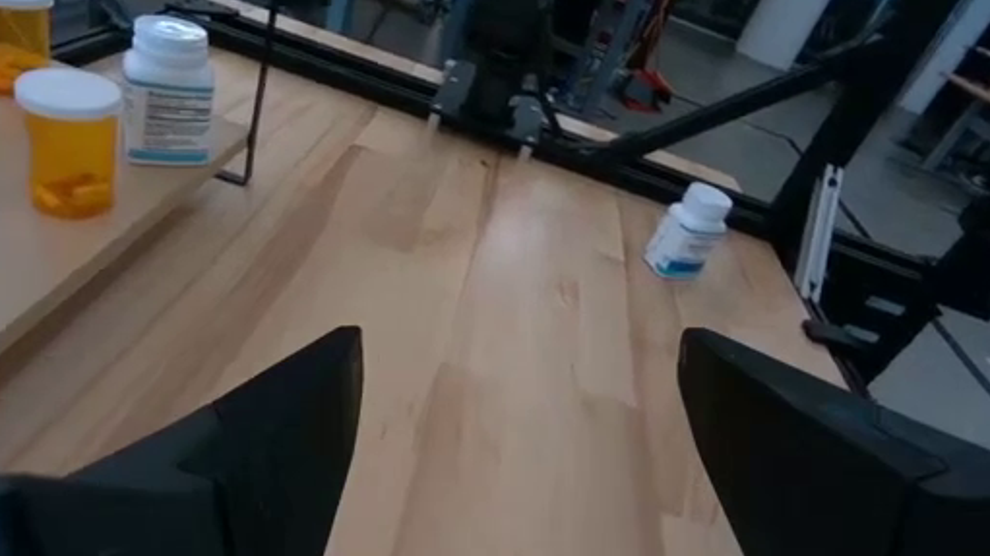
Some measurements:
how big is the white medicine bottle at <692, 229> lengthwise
Somewhere around 9.0 centimeters.
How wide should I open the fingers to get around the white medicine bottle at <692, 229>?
5.0 centimeters, roughly.
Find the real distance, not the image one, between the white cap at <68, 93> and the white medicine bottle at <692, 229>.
Straight line: 46.5 centimeters.
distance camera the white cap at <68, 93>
It's 30.4 centimeters away.
